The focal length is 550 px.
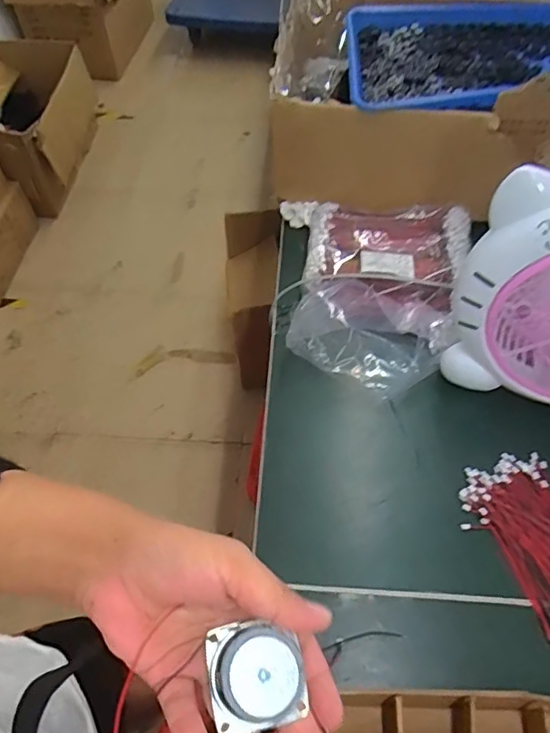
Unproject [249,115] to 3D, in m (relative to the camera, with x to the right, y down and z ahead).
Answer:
(-0.088, -0.859, 1.869)

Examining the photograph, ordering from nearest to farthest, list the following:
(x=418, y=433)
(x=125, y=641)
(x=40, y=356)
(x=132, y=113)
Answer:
(x=125, y=641), (x=418, y=433), (x=40, y=356), (x=132, y=113)

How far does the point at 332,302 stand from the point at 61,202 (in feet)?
4.552

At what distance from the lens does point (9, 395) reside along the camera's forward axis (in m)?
1.434

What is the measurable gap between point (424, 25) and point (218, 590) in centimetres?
78.8

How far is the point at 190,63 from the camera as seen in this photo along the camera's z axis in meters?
2.038

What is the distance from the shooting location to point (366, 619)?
499mm

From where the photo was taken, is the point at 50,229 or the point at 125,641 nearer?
the point at 125,641

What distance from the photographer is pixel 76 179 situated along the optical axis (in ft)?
5.832

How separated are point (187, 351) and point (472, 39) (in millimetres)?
1018

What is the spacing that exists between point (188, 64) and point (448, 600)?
208.8 cm

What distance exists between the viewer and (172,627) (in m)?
0.306

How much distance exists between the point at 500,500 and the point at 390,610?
6.13 inches

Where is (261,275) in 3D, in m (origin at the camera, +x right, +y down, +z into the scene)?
(-0.037, -0.244, 1.465)

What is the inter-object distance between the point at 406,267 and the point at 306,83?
34.2cm

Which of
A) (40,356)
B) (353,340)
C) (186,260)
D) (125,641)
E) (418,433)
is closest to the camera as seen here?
(125,641)

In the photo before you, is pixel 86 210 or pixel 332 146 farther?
pixel 86 210

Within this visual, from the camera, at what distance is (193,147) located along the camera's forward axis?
6.103 feet

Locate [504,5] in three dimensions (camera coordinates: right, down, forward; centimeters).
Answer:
(32.1, -50.4, 76.2)

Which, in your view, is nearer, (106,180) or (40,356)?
(40,356)

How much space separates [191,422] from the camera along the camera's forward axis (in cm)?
143.3

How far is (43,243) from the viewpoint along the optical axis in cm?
169.0

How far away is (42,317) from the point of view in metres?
1.589
